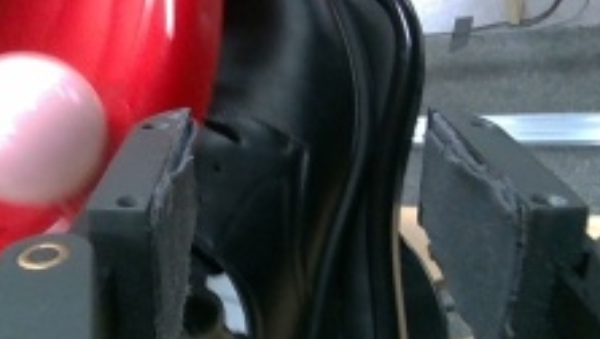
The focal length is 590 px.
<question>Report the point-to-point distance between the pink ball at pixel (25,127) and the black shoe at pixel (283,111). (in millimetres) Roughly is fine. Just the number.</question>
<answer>155</answer>
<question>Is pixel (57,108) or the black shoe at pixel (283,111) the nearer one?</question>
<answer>pixel (57,108)</answer>
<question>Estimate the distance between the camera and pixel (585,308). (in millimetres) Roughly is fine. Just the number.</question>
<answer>71</answer>
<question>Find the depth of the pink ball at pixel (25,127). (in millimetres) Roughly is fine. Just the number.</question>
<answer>132</answer>
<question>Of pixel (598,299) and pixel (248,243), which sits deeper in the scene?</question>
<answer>pixel (248,243)</answer>
